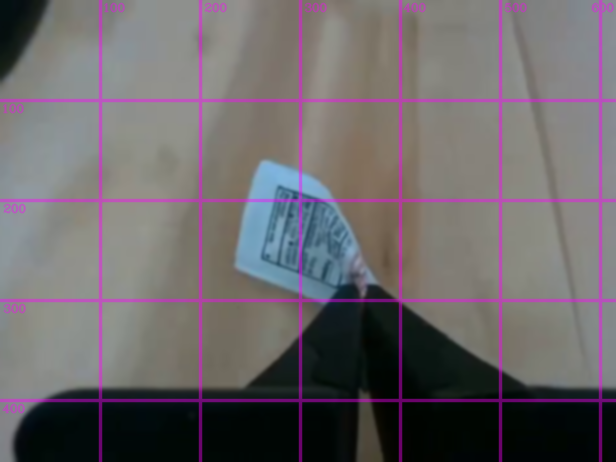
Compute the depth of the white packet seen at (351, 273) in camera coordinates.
roughly 0.118 m
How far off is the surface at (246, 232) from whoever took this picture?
roughly 0.125 m
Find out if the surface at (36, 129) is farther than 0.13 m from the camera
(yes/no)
yes
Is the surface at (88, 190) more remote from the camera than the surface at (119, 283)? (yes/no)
yes
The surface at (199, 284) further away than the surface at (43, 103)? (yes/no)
no
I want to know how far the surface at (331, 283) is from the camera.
roughly 0.119 m
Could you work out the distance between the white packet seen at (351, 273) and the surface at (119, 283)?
roughly 0.071 m
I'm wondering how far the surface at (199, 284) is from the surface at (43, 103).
roughly 0.118 m
